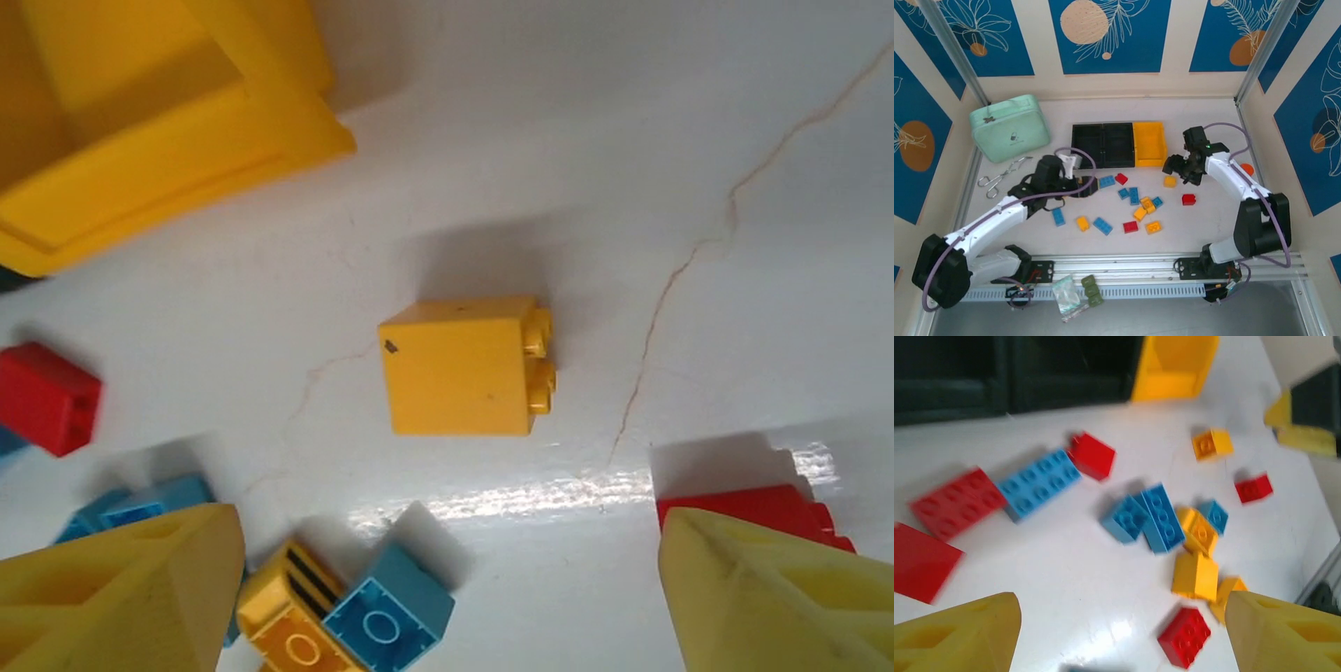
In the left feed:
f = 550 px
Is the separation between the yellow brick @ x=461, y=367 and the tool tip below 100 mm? Yep.
